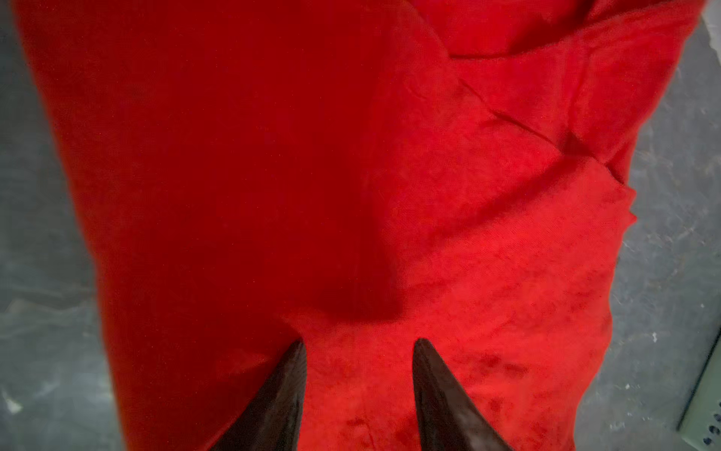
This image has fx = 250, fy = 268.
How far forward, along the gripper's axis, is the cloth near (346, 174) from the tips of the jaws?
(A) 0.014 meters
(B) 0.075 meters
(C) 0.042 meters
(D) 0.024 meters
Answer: D
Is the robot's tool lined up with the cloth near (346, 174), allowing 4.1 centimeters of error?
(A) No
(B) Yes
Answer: A
